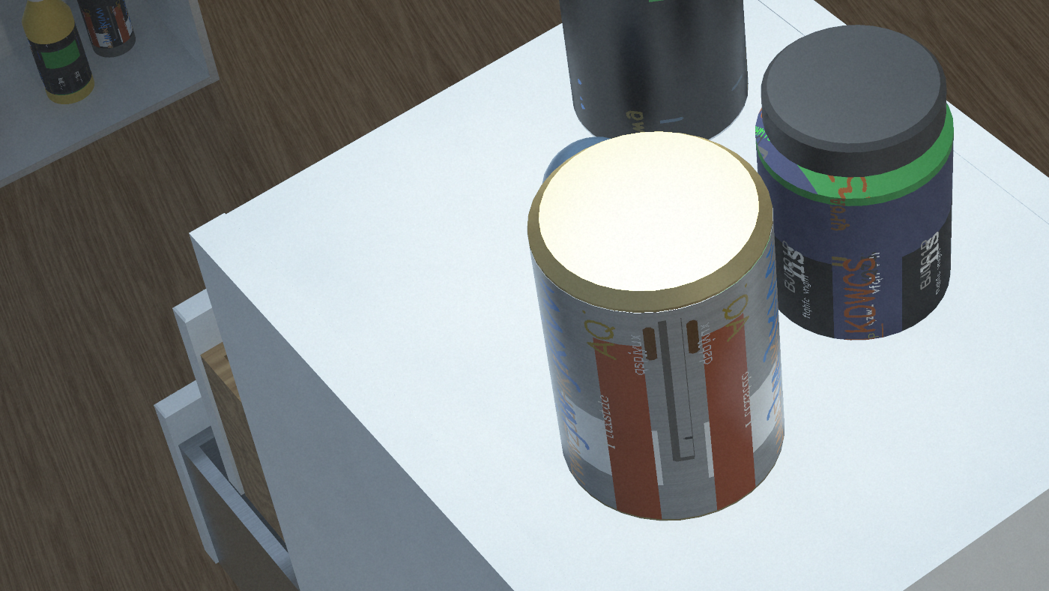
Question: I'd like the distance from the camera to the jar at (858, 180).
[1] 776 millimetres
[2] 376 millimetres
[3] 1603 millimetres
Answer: 1

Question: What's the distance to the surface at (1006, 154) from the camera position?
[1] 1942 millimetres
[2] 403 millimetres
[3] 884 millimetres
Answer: 3

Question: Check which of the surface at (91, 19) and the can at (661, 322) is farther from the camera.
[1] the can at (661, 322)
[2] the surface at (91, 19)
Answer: 2

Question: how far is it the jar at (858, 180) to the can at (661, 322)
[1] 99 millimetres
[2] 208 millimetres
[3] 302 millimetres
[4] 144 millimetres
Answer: 1

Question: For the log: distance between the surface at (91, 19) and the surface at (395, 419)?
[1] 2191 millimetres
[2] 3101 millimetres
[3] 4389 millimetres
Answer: 1

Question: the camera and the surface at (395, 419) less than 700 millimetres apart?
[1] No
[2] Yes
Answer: 1

